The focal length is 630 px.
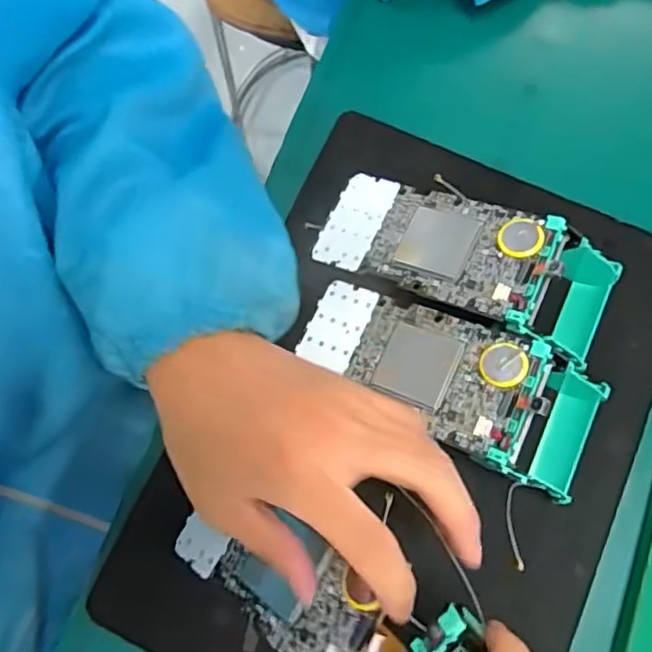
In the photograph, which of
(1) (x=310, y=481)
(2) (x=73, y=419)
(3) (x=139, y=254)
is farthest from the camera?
(2) (x=73, y=419)

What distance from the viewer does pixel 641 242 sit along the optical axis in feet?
1.309

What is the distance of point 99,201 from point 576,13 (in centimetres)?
38.8

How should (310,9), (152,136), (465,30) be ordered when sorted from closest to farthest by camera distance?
(152,136) < (465,30) < (310,9)

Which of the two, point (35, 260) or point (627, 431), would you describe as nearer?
point (35, 260)

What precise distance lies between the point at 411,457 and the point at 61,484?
0.781 ft

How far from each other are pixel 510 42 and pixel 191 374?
352mm

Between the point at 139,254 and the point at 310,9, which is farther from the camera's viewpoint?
the point at 310,9

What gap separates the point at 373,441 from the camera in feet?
0.811

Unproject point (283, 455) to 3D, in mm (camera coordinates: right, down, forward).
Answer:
(-16, 49, 241)

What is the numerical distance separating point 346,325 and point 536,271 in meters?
0.111

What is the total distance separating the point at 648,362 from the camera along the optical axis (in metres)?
0.379

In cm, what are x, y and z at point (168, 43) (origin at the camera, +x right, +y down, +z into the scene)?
(-8.7, -15.5, 34.9)

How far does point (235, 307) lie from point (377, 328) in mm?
110

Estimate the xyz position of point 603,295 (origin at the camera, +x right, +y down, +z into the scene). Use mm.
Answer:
(167, -18, 382)

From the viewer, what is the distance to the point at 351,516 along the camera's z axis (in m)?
0.236

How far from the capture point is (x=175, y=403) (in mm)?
268

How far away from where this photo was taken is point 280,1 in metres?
0.738

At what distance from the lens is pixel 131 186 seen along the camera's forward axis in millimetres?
288

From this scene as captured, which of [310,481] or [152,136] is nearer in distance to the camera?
[310,481]

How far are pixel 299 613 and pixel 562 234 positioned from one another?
24.0 cm

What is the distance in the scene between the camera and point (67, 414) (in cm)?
34.3

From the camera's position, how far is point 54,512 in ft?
1.263
